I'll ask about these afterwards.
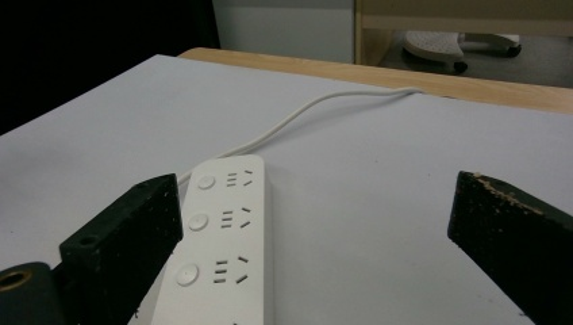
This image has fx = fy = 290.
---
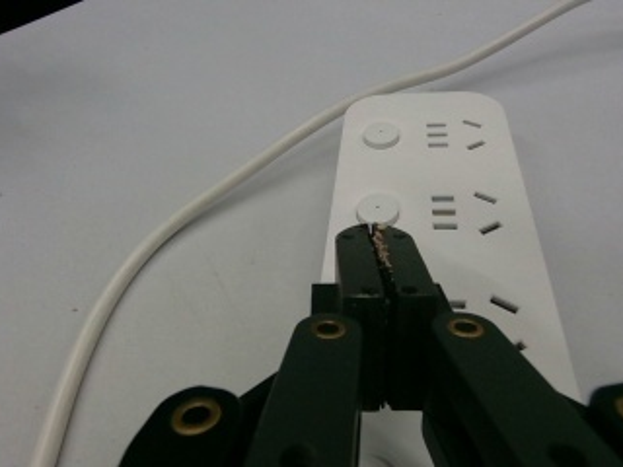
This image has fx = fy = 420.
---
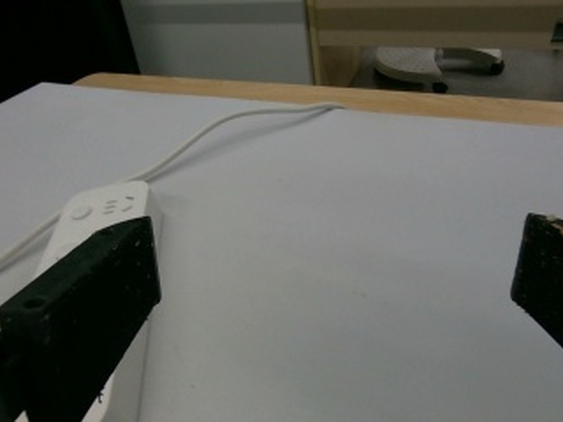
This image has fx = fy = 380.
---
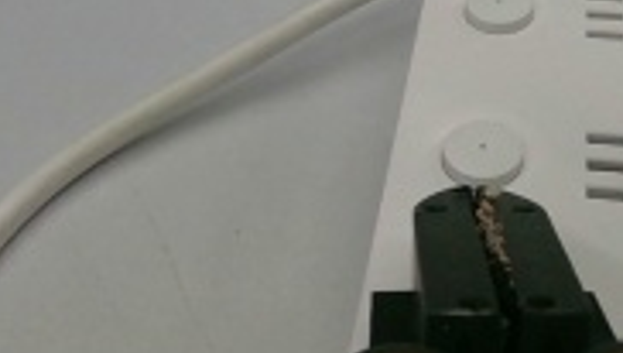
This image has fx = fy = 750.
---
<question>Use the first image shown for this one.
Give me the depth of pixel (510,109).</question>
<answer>Roughly 320 millimetres.</answer>
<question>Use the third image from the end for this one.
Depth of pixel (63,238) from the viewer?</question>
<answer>Roughly 202 millimetres.</answer>
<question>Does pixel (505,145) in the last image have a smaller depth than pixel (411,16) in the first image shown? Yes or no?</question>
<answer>Yes.</answer>
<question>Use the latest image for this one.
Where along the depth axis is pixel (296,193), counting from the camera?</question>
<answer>Roughly 170 millimetres.</answer>
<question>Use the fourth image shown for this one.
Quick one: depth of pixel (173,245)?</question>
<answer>Roughly 165 millimetres.</answer>
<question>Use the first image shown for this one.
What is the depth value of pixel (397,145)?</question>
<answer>Roughly 298 millimetres.</answer>
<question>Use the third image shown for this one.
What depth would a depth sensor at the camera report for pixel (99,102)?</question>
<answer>Roughly 557 millimetres.</answer>
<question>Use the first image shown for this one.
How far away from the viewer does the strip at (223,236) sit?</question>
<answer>Roughly 205 millimetres.</answer>
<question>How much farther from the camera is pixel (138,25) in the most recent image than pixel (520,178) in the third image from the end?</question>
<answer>80 millimetres.</answer>
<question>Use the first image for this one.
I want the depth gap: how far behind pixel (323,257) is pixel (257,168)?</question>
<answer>Roughly 35 millimetres.</answer>
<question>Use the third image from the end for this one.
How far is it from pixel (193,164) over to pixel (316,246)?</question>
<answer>Roughly 90 millimetres.</answer>
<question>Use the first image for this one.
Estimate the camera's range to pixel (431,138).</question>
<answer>Roughly 298 millimetres.</answer>
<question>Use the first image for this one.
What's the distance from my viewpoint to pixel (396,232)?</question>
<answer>Roughly 224 millimetres.</answer>
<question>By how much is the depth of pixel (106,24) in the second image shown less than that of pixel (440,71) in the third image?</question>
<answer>1397 millimetres.</answer>
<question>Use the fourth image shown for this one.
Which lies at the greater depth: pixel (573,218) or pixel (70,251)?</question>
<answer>Pixel (70,251).</answer>
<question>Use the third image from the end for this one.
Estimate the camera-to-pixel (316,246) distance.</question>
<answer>Roughly 176 millimetres.</answer>
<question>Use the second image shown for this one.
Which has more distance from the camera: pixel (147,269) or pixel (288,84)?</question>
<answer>Pixel (288,84).</answer>
